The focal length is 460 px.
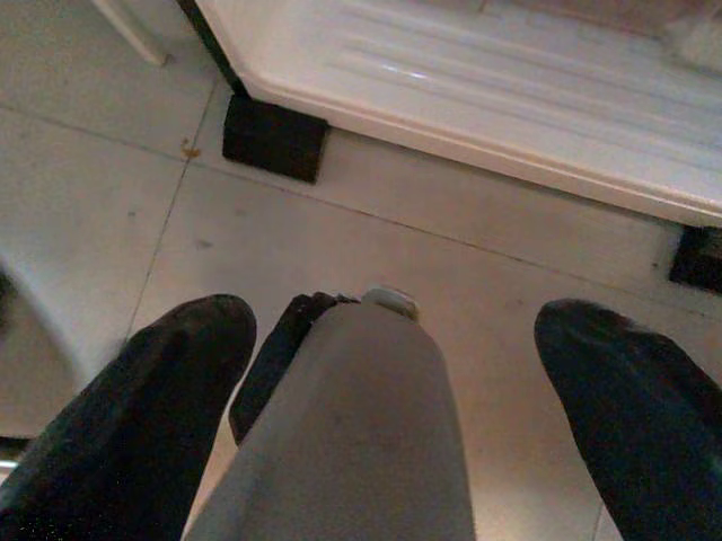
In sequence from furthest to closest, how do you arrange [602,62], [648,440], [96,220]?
[96,220] > [602,62] > [648,440]

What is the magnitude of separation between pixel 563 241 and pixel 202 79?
0.44 m

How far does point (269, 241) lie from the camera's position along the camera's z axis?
20.69 inches

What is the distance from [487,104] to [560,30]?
0.09m

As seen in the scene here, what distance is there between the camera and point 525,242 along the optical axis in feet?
1.66

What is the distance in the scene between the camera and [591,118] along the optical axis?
0.46 metres

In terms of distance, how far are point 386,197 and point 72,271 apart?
376mm

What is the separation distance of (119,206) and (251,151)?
170 mm

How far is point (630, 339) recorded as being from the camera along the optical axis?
0.07m

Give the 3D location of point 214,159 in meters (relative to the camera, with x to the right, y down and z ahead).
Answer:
(-0.167, -0.120, 0.524)

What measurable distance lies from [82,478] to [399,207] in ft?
1.55

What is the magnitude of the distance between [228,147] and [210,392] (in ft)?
1.56

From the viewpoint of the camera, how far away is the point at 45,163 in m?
0.54

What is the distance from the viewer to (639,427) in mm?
69

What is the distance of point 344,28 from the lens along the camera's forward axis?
451 millimetres

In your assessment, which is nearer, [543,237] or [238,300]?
[238,300]

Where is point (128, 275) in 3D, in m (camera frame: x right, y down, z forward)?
(-0.271, 0.013, 0.532)

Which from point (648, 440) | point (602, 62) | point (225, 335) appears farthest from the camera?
point (602, 62)

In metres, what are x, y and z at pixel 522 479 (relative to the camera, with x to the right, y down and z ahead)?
(0.181, 0.240, 0.510)

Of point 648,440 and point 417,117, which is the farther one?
point 417,117

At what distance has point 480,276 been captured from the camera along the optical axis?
51.5cm

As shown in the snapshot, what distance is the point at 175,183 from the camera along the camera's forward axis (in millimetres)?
528

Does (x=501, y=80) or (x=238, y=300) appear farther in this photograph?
(x=501, y=80)
